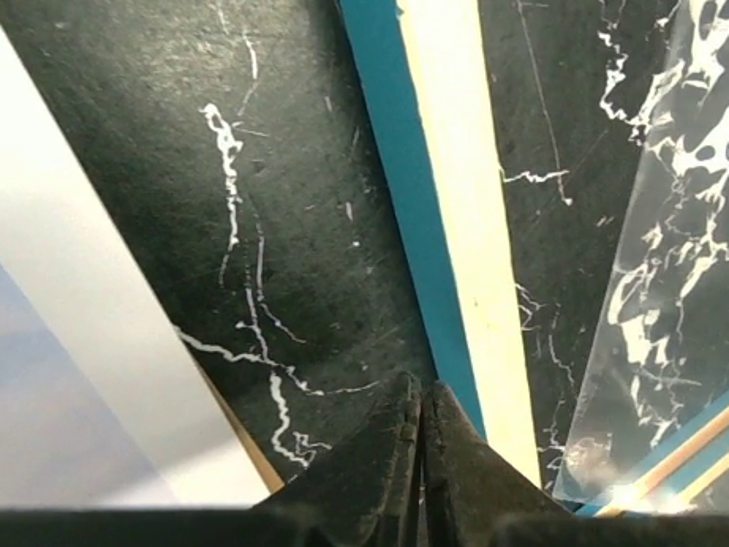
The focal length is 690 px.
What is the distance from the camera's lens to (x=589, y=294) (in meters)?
0.201

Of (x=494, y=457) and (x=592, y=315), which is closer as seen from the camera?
(x=494, y=457)

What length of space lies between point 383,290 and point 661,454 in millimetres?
192

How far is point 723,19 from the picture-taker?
0.565ft

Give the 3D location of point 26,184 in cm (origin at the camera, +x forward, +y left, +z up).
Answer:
(10.2, 4.8, 1.3)

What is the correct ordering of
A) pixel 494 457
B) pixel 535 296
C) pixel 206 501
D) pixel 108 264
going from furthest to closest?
pixel 535 296
pixel 206 501
pixel 108 264
pixel 494 457

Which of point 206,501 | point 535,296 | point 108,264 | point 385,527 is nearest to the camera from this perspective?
point 385,527

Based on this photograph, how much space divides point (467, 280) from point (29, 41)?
0.309 feet

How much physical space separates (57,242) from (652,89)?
14.2cm

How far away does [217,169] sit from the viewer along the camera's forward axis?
4.85 inches

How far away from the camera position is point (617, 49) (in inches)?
6.24

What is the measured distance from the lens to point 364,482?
8.5cm

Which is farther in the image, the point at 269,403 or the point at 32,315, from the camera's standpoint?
the point at 269,403

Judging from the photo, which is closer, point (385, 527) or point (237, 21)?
point (385, 527)

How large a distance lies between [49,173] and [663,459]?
0.880 ft

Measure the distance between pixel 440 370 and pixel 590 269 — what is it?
57 millimetres

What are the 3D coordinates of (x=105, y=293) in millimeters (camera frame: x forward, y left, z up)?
(116, 42, -3)

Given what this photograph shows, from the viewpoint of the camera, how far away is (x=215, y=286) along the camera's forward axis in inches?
5.30

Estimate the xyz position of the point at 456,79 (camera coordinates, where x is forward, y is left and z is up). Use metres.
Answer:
(0.126, -0.017, 0.035)

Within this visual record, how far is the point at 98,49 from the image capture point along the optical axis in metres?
0.105

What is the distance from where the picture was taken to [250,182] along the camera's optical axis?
0.419ft

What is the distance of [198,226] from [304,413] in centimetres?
5.8

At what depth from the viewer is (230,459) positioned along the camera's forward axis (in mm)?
150
